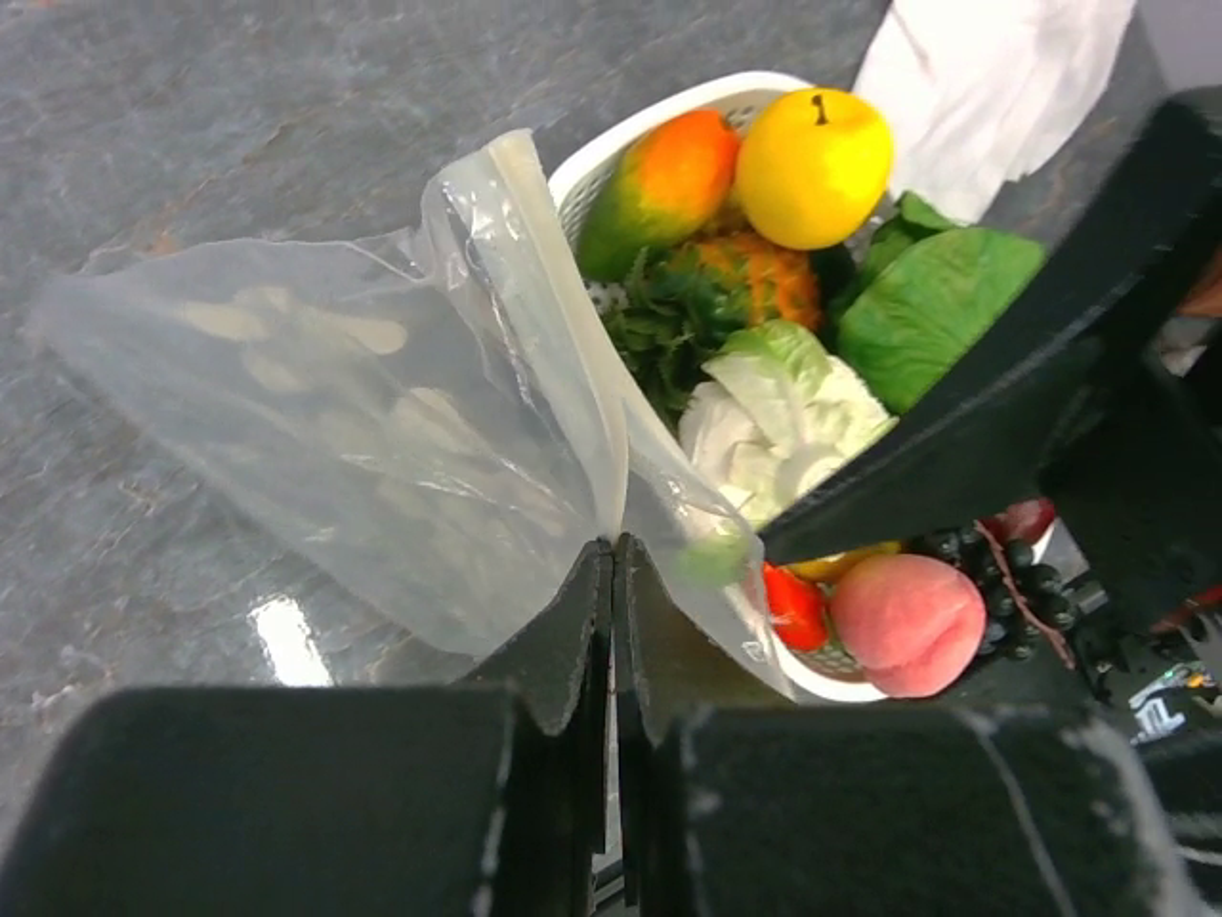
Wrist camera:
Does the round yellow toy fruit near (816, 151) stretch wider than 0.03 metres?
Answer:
Yes
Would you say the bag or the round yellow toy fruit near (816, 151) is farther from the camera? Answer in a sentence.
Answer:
The bag is further away.
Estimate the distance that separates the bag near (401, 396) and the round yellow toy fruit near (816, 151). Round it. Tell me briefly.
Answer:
About 0.26 metres apart.
